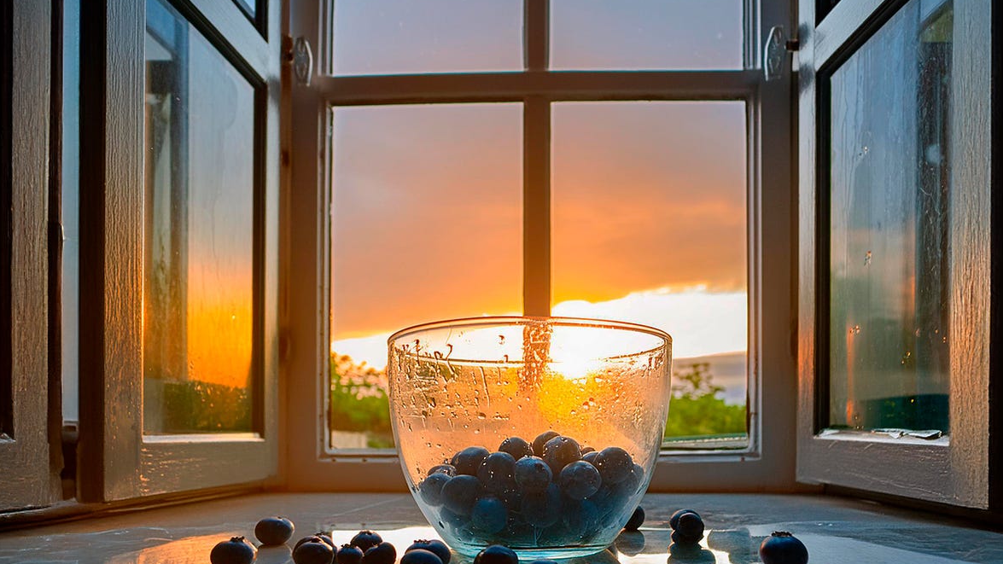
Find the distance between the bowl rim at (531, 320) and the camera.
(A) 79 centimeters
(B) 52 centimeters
(B) 52 centimeters

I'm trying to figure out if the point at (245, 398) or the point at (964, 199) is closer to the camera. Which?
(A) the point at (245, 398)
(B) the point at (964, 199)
(B) the point at (964, 199)

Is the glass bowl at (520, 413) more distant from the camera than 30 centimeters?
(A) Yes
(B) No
(A) Yes

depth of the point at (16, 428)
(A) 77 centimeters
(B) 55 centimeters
(B) 55 centimeters

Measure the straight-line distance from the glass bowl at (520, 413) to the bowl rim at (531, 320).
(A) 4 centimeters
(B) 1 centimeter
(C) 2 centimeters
(A) 4 centimeters

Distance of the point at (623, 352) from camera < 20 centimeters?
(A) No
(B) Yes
(A) No

